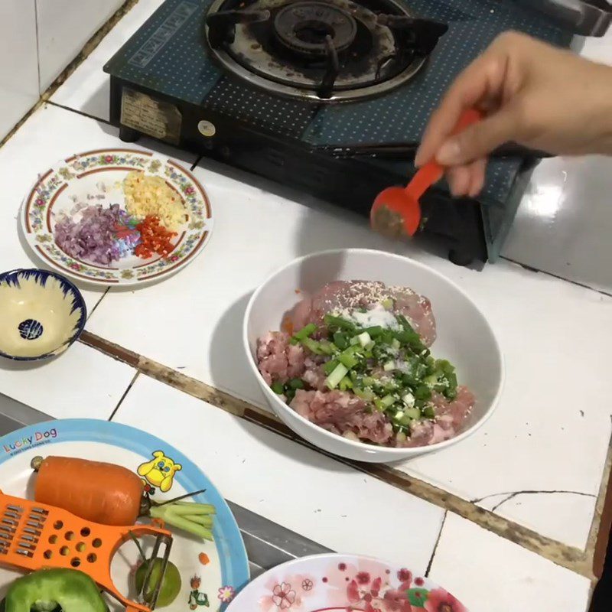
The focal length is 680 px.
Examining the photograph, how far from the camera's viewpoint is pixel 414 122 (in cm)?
83

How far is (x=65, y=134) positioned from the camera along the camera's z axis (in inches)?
37.2

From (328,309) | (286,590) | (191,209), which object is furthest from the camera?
(191,209)

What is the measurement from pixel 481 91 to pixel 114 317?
1.53 feet

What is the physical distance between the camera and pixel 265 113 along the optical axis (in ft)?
2.70

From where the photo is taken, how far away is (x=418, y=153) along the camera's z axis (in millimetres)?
637

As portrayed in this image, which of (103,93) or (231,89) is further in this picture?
(103,93)

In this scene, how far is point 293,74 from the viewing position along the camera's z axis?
2.84 ft

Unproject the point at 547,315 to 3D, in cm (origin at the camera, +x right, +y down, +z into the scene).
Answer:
(31, 1, 86)

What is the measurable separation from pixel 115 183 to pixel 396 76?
392 mm

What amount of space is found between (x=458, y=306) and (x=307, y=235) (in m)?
0.24

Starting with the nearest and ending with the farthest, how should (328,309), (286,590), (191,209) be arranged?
1. (286,590)
2. (328,309)
3. (191,209)

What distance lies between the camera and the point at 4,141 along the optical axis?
0.92 meters

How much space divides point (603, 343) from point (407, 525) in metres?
0.36

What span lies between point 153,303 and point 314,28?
431mm

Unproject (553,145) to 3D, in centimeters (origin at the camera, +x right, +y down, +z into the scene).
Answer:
(21, -14, 58)

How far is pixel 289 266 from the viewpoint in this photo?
75 centimetres

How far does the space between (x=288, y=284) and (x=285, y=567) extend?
0.99 ft

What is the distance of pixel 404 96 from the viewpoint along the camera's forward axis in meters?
0.86

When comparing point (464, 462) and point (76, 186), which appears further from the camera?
point (76, 186)

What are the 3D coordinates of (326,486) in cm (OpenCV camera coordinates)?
(2, 19, 70)

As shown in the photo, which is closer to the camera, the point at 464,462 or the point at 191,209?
the point at 464,462

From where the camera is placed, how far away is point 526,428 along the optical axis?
0.76 metres
